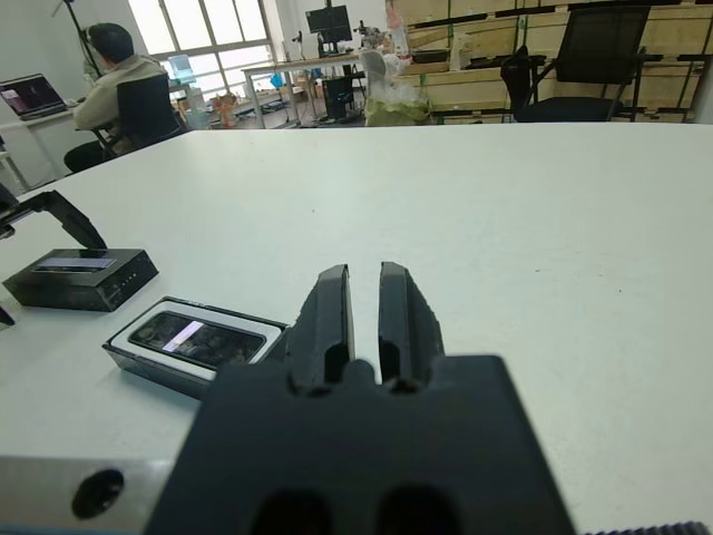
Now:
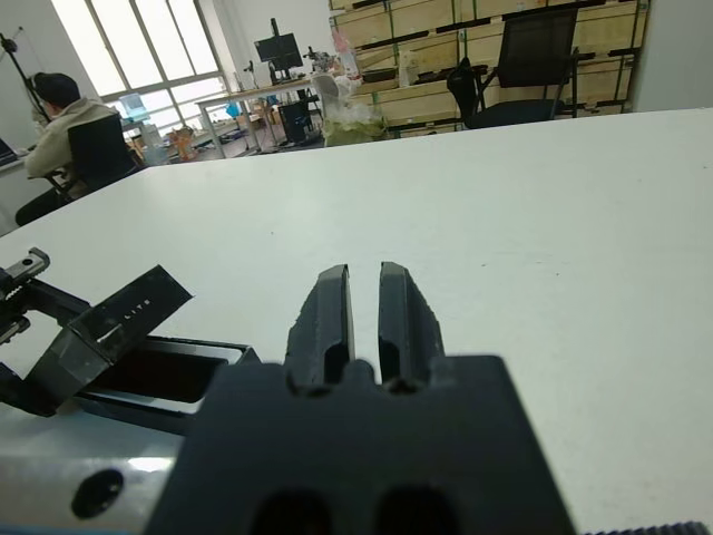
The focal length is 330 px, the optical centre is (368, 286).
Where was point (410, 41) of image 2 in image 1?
[466, 23]
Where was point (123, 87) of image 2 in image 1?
[172, 47]
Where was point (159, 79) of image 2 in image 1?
[209, 43]
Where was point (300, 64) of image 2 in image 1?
[349, 38]
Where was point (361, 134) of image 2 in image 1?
[404, 116]
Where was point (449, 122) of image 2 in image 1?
[497, 112]
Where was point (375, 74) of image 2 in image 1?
[426, 54]
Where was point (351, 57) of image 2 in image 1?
[403, 35]
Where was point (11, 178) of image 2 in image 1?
[59, 127]
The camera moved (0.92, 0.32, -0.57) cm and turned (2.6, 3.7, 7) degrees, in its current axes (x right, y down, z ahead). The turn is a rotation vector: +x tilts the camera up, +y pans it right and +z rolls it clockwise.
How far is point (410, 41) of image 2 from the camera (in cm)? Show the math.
Match in image 1: (466, 23)
Lens distortion: small
With the camera's turn undone = (466, 23) rotated by (-2.6, -3.7, -7) degrees = (410, 42)
Disparity in y = 42 - 41 = 1 px, too small to triangulate
Depth by eye ≈ 262.0 cm
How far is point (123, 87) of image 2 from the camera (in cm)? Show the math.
Match in image 1: (172, 47)
Lens distortion: small
With the camera's turn undone = (172, 47) rotated by (-2.6, -3.7, -7) degrees = (121, 86)
Disparity in x = 121 - 123 = -2 px, too small to triangulate
Depth by eye ≈ 345.7 cm
